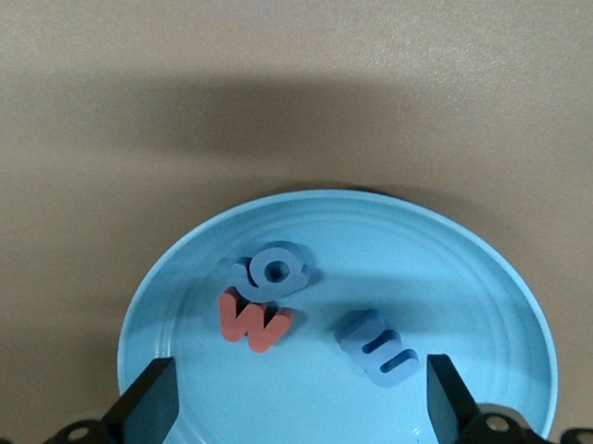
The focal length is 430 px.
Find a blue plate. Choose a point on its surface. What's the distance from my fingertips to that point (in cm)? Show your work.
Where the fingertips would meet: at (302, 361), depth ≈ 16.4 cm
Blue plate: at (290, 407), depth ≈ 21.4 cm
Forward = object depth − fingertip depth = 21.4 − 16.4 = 5.0 cm
Right of the fingertips ≈ -1.0 cm
Down from the fingertips ≈ 4.2 cm
Total distance = √(forward² + right² + down²) = √(5.0² + (-1.0)² + 4.2²) = 6.6 cm
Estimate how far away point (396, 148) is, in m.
0.181
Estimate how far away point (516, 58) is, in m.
0.168
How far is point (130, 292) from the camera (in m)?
0.209
